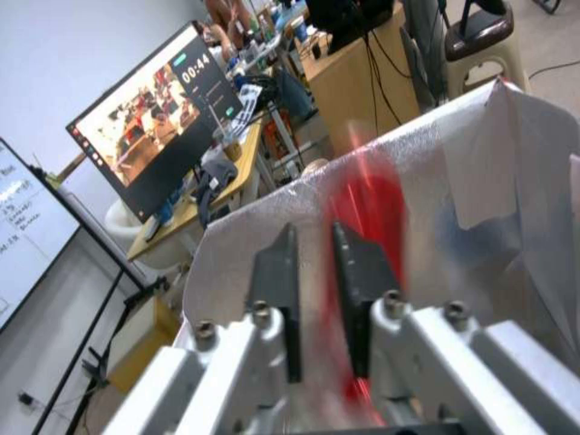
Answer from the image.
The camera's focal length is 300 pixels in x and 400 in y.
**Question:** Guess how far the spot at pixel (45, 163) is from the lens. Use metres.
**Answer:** 2.295 m, roughly.

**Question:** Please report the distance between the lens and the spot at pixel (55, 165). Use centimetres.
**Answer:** 236.0 cm.

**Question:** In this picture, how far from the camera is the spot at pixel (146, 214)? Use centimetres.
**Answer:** The camera is 124.0 cm from the spot at pixel (146, 214).

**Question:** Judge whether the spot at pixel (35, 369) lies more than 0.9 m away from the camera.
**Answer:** yes

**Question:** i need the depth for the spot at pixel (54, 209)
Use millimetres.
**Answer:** The depth is 2272 mm.

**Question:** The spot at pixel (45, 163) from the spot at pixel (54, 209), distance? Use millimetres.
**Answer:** About 291 mm apart.

